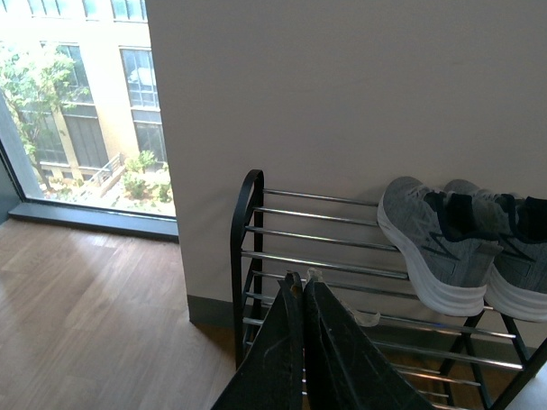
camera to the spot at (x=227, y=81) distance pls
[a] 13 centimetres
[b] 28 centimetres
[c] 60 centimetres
[c]
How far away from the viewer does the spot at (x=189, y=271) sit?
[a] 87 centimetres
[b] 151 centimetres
[a]
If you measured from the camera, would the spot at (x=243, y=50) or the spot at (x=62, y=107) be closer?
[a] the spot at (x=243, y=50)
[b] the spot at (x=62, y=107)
[a]
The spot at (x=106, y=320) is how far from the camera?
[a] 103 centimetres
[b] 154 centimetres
[a]
